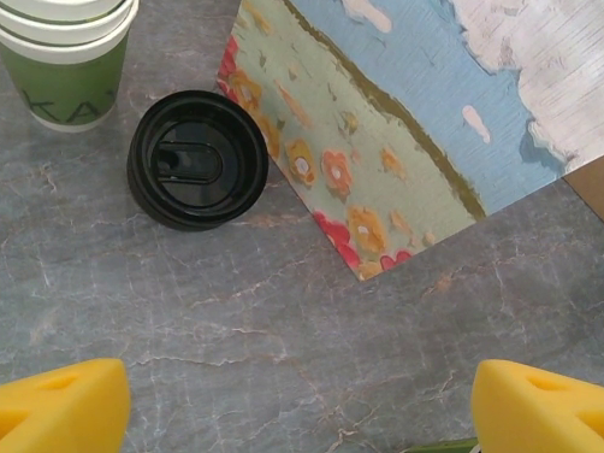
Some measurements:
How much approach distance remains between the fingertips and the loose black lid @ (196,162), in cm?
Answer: The approach-axis offset between the TCP and the loose black lid @ (196,162) is 23.1 cm.
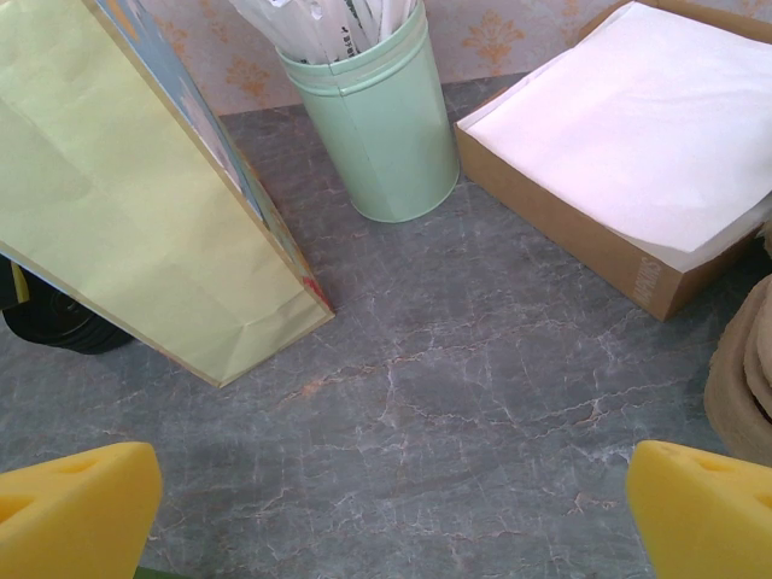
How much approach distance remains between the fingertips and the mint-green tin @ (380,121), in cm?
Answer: The approach-axis offset between the TCP and the mint-green tin @ (380,121) is 27.6 cm.
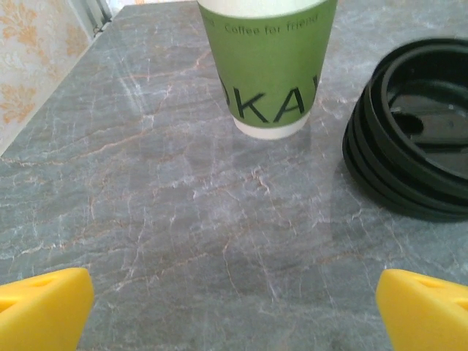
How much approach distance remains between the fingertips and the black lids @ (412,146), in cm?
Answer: The approach-axis offset between the TCP and the black lids @ (412,146) is 4.8 cm.
